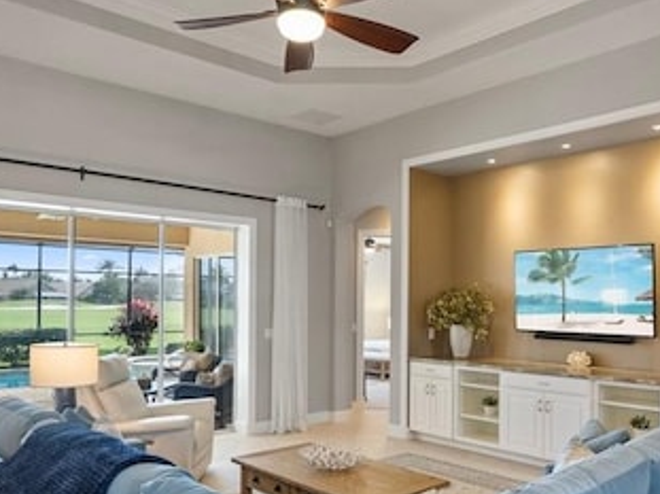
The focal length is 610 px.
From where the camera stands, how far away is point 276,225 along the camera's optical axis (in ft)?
22.1

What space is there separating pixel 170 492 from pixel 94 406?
10.6 feet

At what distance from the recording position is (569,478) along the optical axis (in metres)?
1.69

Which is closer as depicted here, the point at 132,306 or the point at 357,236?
the point at 132,306

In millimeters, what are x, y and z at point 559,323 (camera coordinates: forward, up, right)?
(5387, -715, 2139)

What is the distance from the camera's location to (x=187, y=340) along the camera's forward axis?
656 centimetres

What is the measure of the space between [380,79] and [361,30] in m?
2.07

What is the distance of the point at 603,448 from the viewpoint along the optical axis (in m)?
2.42

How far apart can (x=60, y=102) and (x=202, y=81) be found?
3.89 ft

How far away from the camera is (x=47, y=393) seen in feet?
18.7

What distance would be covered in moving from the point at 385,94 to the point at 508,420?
3198 millimetres

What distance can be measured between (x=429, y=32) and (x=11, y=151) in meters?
3.51

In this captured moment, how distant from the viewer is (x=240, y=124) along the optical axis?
660 centimetres

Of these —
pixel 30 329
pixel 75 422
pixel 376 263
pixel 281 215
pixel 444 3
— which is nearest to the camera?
pixel 75 422

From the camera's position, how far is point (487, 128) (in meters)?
5.52

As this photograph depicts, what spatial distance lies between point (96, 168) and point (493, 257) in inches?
151

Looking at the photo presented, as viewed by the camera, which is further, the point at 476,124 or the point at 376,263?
the point at 376,263

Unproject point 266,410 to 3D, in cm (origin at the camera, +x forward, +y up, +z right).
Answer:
(650, -178, -66)

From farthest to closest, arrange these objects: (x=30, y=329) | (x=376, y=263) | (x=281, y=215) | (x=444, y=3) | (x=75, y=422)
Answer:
(x=376, y=263) → (x=281, y=215) → (x=30, y=329) → (x=444, y=3) → (x=75, y=422)

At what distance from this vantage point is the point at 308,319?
6.90 meters

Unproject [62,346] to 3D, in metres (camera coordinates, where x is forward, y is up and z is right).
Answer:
(3.63, -0.59, -1.51)

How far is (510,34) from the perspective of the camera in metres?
4.68
